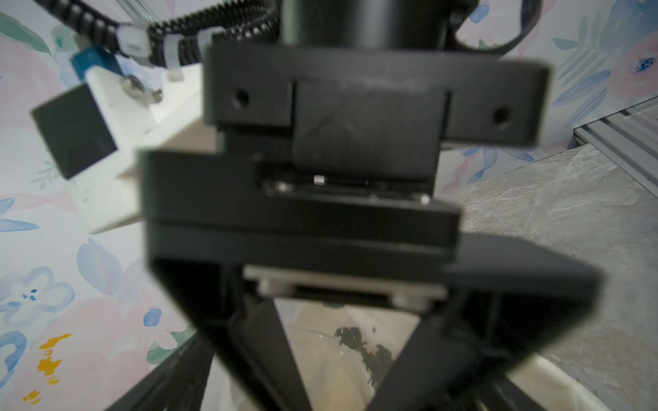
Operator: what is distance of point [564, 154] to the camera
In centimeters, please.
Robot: The estimated depth of point [564, 154] from the camera is 49.7 cm.
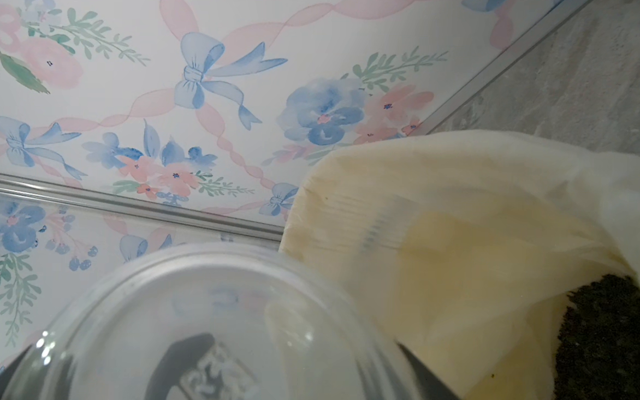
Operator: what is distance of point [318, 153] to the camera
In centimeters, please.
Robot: The estimated depth of point [318, 153] from the camera is 71.4 cm.
